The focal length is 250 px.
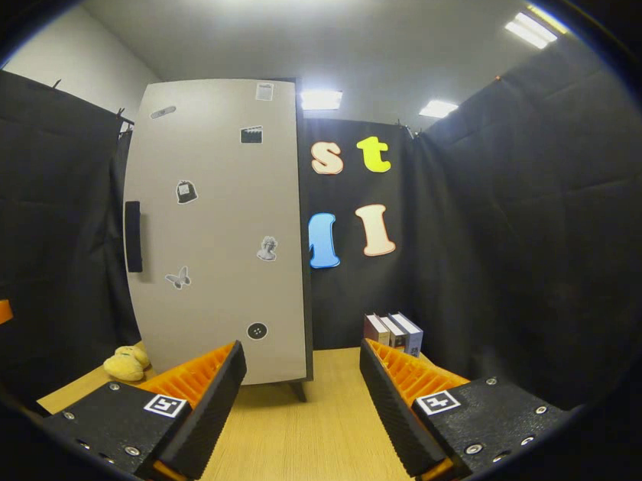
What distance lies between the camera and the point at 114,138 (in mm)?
271

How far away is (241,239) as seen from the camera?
150 mm

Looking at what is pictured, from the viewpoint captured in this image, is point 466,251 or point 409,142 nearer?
point 466,251

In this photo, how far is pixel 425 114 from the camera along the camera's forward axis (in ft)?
3.14

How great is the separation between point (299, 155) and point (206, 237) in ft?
0.29

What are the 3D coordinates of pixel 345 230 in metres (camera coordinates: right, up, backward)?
(0.042, 0.020, -0.419)

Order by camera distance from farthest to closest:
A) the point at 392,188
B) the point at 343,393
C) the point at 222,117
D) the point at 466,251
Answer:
the point at 392,188 → the point at 466,251 → the point at 343,393 → the point at 222,117

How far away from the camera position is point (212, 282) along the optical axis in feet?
0.48

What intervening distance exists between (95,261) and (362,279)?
1.455 feet

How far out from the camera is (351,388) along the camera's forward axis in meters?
0.22

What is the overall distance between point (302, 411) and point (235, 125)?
28.1cm

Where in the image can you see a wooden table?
(306, 427)

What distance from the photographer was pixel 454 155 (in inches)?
12.99

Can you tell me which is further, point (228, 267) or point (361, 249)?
point (361, 249)

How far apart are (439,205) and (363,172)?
0.16 m

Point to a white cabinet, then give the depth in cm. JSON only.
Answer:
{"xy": [219, 230], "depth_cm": 14.6}

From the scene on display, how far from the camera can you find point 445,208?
36.6cm

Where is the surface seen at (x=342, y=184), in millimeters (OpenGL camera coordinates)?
(39, 115, -434)

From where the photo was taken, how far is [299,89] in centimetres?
15.5
